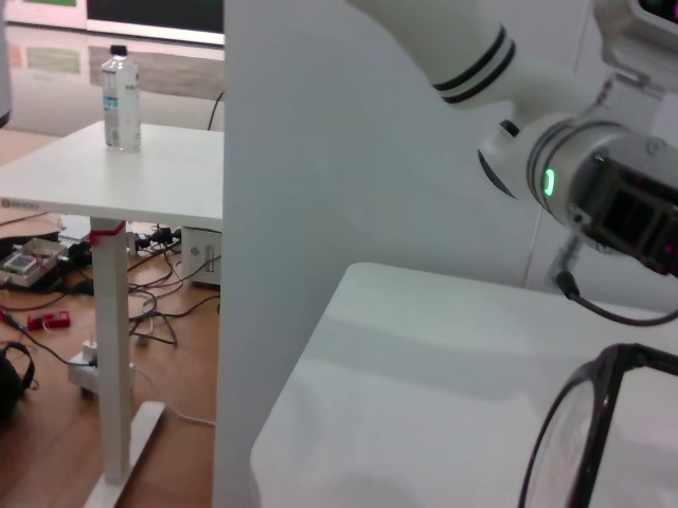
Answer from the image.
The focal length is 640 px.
Taking its longest dimension, the bottle measures about 167 mm.
From the lens, the bottle is about 996 mm away.
